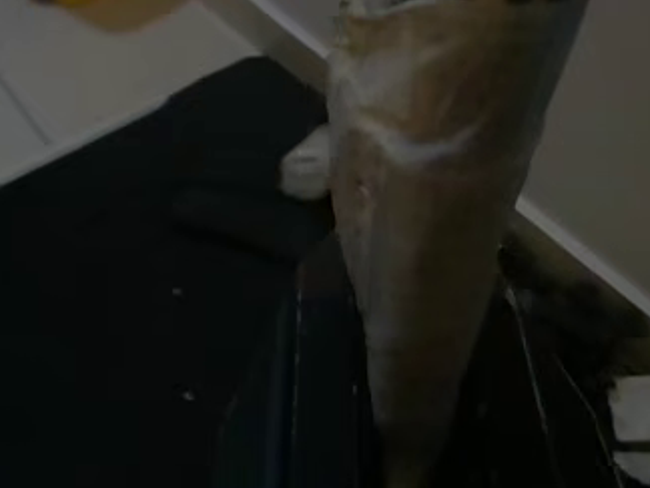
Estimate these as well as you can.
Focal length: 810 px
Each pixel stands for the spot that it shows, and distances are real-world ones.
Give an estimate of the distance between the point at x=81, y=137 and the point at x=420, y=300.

101.7 cm.

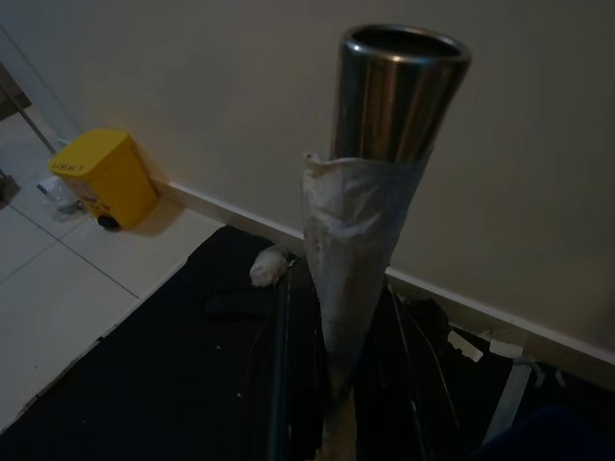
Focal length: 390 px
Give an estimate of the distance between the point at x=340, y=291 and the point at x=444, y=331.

73.6 cm.

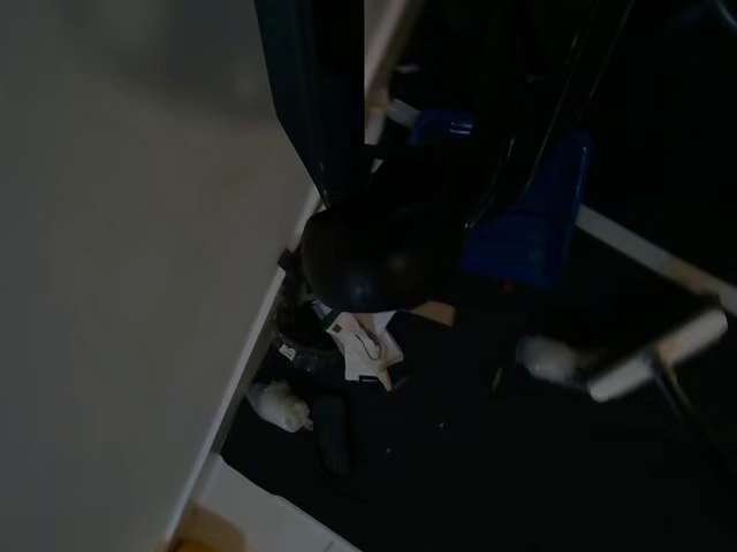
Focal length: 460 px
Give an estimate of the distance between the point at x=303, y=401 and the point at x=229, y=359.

24.8 cm.

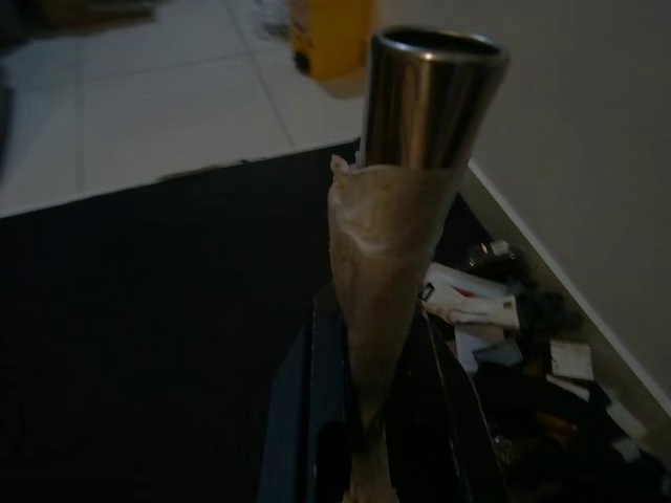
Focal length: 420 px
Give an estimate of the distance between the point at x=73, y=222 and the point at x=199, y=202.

27.0 cm.

